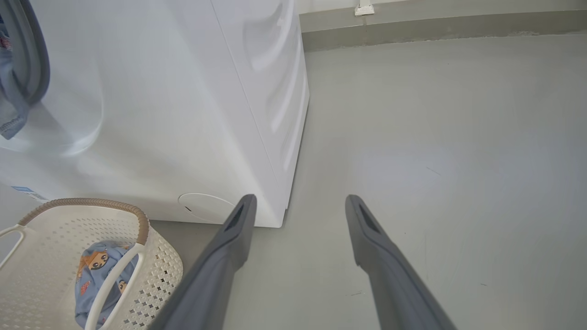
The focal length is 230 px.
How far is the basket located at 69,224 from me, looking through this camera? 40cm.
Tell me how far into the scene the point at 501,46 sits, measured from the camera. 63cm.
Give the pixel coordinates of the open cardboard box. Open cardboard box not visible.
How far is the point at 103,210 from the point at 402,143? 56cm.
